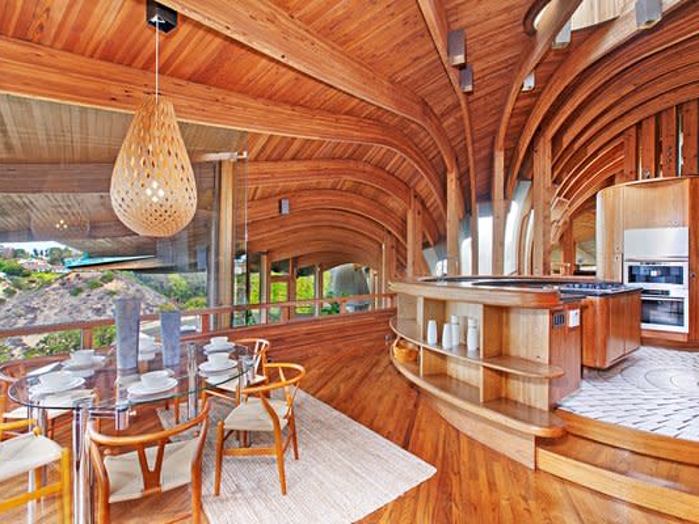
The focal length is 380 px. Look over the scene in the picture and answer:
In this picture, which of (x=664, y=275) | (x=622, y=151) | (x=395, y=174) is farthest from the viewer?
(x=622, y=151)

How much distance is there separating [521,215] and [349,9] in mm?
8723

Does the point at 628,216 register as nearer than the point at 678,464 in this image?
No

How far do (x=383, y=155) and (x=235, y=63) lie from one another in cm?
429

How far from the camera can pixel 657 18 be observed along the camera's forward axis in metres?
3.29

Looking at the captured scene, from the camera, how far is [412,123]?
6.11 m

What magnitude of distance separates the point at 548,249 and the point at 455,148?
2.67 meters

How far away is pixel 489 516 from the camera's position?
225 centimetres

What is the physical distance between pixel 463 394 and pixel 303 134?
320cm

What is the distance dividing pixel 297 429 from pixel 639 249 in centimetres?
506

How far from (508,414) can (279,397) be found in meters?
2.40

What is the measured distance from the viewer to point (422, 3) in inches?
121

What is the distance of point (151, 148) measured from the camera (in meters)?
2.33

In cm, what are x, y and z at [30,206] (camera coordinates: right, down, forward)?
(-262, -46, 314)

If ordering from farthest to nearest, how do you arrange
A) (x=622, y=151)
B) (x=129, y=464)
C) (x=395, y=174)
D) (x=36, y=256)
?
(x=622, y=151) → (x=395, y=174) → (x=36, y=256) → (x=129, y=464)

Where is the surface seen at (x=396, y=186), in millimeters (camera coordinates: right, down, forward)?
(1036, -1655, 8404)

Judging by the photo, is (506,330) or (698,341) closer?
(506,330)

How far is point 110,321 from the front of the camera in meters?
3.66

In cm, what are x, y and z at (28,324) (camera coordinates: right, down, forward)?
(-278, 54, 329)

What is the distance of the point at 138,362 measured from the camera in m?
2.64

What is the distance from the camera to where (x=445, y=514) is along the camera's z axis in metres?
2.27

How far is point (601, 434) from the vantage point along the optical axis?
2.77 m

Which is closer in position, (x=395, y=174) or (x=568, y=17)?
(x=568, y=17)
